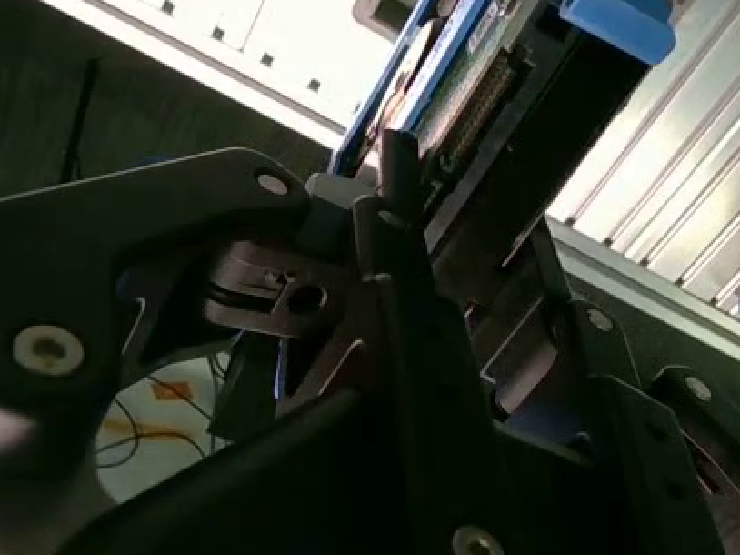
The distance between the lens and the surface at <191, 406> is sixty-seven inches.
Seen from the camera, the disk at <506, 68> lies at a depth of five inches.
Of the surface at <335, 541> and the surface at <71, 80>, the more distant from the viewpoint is the surface at <71, 80>.
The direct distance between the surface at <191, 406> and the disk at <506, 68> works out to sixty-five inches.
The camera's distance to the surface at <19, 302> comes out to three inches.
